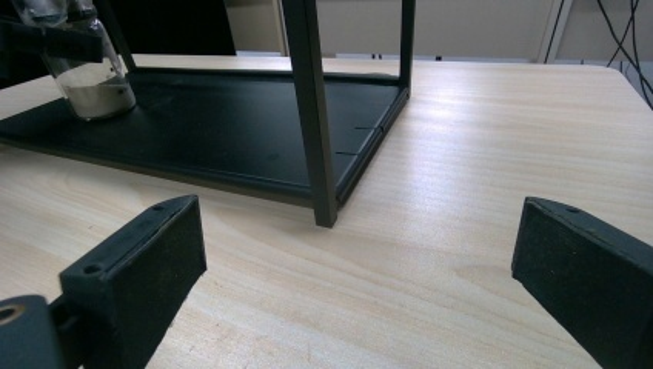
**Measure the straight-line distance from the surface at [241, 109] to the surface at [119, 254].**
~0.272 metres

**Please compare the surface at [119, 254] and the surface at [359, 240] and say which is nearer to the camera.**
The surface at [119, 254]

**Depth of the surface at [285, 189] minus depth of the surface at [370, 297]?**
~0.047 metres

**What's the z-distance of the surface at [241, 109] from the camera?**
~0.317 metres

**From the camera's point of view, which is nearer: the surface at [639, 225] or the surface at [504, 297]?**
The surface at [504, 297]

